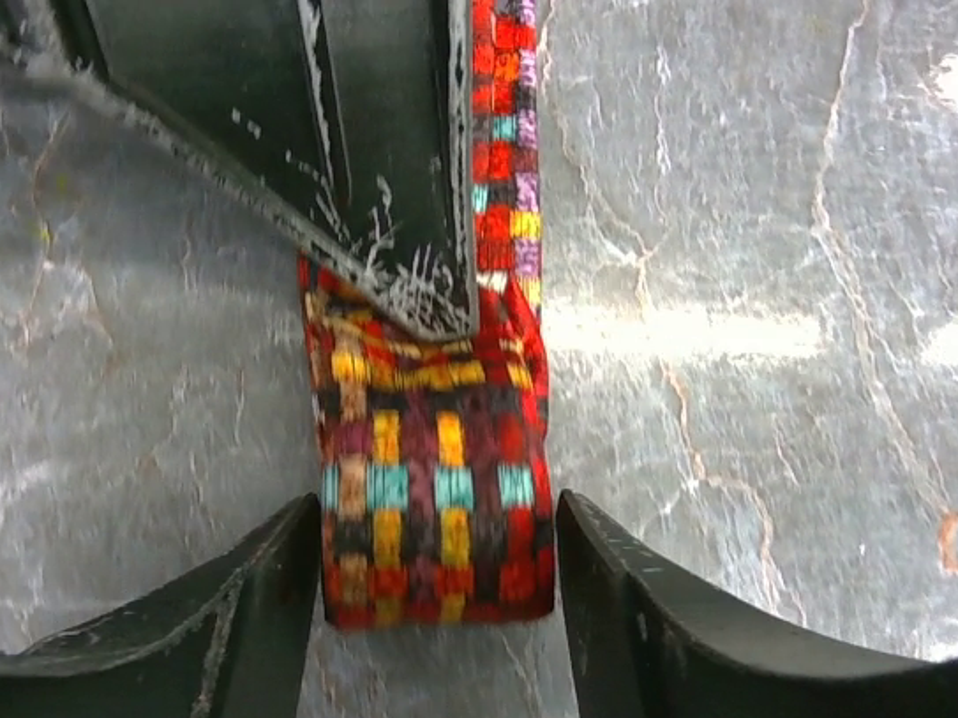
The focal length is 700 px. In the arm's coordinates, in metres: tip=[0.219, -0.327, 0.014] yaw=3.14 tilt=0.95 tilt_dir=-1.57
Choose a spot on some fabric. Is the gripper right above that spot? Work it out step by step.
Fabric: at (431, 431)
Going straight down, the gripper lands at: (439, 512)
Gap right in the picture ≈ -0.001 m
Gap up in the picture ≈ 0.016 m
Picture right, in the arm's axes = (cos(yaw), sin(yaw)) = (cos(3.14), sin(3.14)) = (-1.000, 0.002)
Picture up, in the arm's axes = (-sin(yaw), cos(yaw)) = (-0.002, -1.000)
Move = gap right * picture right + gap up * picture up = -0.001 * (-1.000, 0.002) + 0.016 * (-0.002, -1.000) = (0.001, -0.016) m
Goal = tip + move = (0.219, -0.327) + (0.001, -0.016) = (0.220, -0.343) m
Distance to move = sqrt(0.001^2 + (-0.016)^2) = 0.016 m
Lined up (within 0.02 m)? 0.016 < 0.02, so yes
